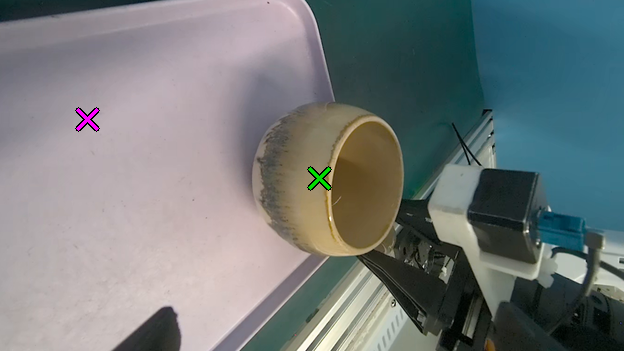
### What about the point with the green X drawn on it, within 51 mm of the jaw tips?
No.

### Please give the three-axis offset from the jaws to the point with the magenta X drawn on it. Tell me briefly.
Looks like 129 mm to the left, 19 mm up and 91 mm forward.

